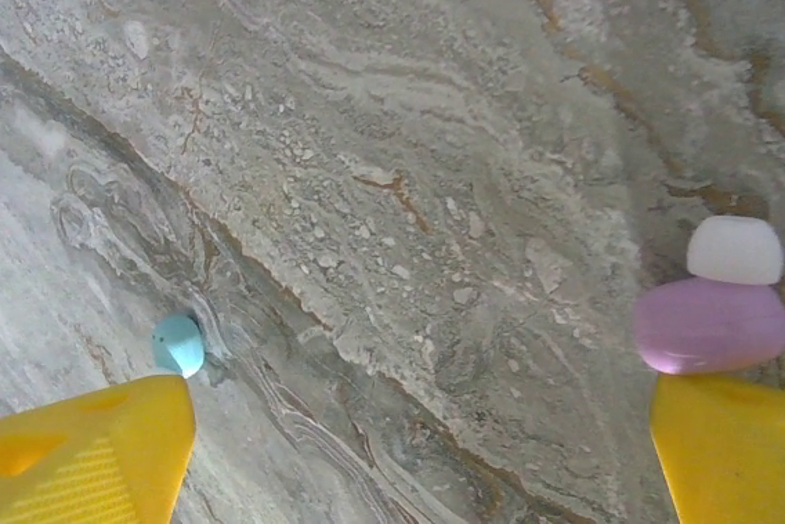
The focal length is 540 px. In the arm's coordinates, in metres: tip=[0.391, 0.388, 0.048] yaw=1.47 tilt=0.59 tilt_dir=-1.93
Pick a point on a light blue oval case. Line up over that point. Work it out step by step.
Light blue oval case: at (180, 350)
Going straight down, the gripper lands at: (490, 326)
Error right in the image ≈ -0.103 m
Error up in the image ≈ -0.035 m
Image right, in the arm's axes = (cos(yaw), sin(yaw)) = (cos(1.47), sin(1.47)) = (0.101, 0.995)
Image up, in the arm's axes = (-sin(yaw), cos(yaw)) = (-0.995, 0.101)
Move = error right · image right + error up · image up = -0.103 · (0.101, 0.995) + (-0.035) · (-0.995, 0.101) = (0.024, -0.106) m
Goal = tip + move = (0.391, 0.388) + (0.024, -0.106) = (0.415, 0.282) m
Distance to move = √(0.024² + (-0.106)²) = 0.109 m
Lined up before moving (within 0.02 m)? 0.109 ≥ 0.02, so no
